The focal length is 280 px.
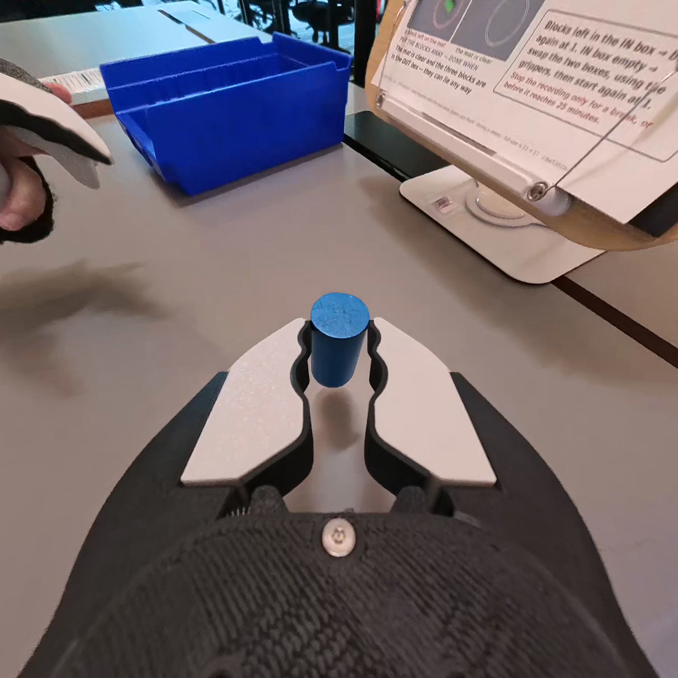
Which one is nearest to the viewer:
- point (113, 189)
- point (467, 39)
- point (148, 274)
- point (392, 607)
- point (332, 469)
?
point (392, 607)

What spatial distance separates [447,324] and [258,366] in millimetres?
204

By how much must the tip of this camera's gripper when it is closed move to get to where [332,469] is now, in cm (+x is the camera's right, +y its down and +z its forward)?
(-0.4, 9.5, 4.5)

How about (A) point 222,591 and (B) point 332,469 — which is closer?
(A) point 222,591

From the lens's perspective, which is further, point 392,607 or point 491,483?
point 491,483

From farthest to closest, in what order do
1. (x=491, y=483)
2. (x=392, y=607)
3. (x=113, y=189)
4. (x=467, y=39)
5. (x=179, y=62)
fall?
(x=179, y=62) → (x=113, y=189) → (x=467, y=39) → (x=491, y=483) → (x=392, y=607)

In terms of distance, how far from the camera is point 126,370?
0.235 meters

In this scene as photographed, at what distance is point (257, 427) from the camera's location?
7.5 cm

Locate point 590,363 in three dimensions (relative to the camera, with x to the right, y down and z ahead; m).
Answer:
(0.204, 0.020, 0.230)

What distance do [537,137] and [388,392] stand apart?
8.64 inches

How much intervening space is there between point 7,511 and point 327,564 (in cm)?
25.6

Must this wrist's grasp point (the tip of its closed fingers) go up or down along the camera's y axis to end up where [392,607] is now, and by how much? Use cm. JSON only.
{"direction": "down", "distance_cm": 4.7}

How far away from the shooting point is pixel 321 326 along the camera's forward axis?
0.451ft

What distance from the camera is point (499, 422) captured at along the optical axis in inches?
3.02

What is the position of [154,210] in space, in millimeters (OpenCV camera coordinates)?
(-238, -166, 368)

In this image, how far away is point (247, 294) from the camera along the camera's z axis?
28.2 cm

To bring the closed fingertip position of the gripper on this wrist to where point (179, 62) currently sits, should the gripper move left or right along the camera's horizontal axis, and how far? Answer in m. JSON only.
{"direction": "left", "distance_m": 0.242}

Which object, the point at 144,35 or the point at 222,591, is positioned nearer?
the point at 222,591

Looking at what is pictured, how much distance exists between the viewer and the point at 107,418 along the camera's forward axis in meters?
0.213

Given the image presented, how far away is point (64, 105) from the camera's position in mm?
180

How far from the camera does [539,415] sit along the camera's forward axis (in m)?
0.207

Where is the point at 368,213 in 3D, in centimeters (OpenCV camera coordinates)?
(3.7, -15.8, 35.6)

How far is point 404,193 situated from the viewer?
372 mm

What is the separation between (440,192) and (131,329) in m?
0.387

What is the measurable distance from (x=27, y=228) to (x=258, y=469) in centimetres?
31.8

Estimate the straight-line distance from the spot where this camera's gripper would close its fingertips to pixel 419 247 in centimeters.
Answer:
21.6

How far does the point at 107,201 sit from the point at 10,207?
0.651 ft
